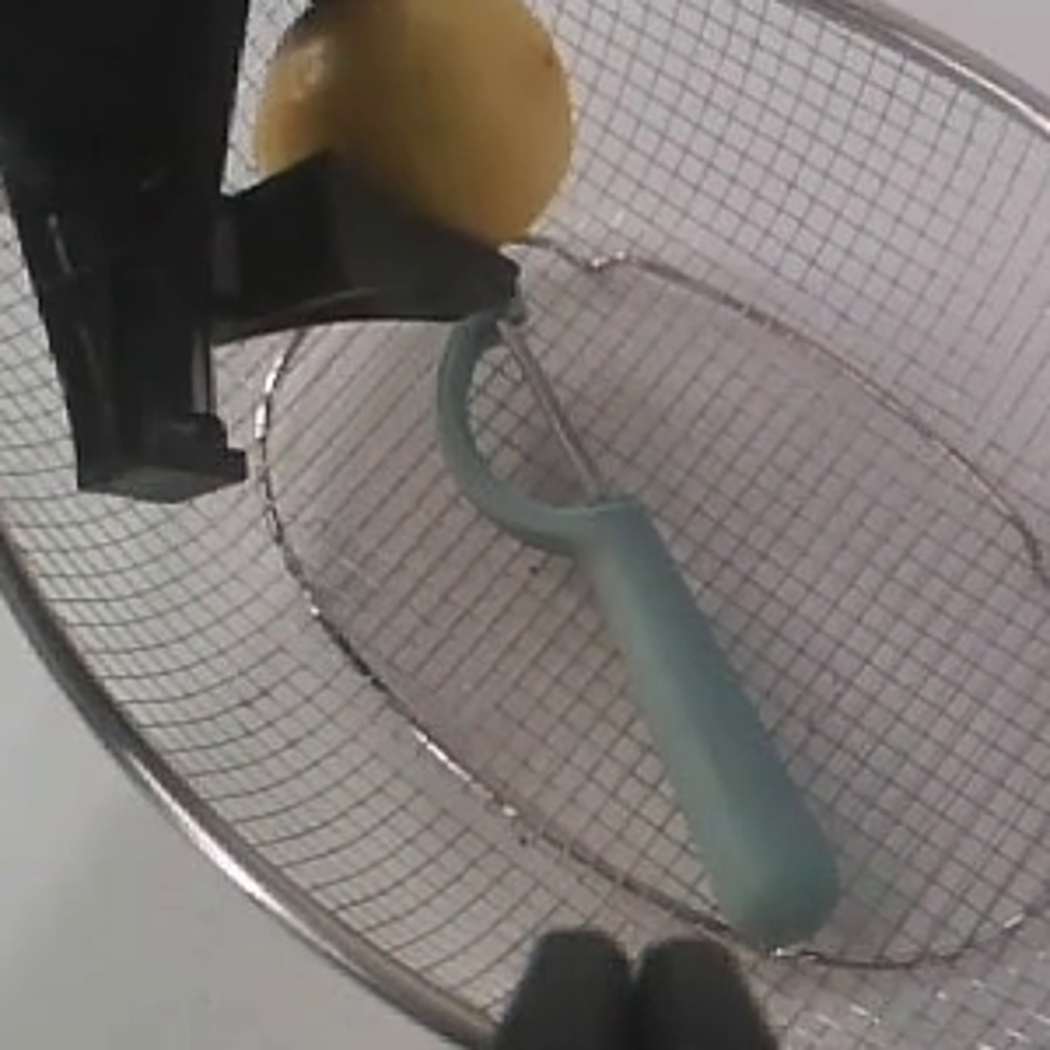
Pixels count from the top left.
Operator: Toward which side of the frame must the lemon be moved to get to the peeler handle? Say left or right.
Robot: right
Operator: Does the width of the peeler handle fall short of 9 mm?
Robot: no
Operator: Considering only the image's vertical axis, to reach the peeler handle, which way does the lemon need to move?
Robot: down
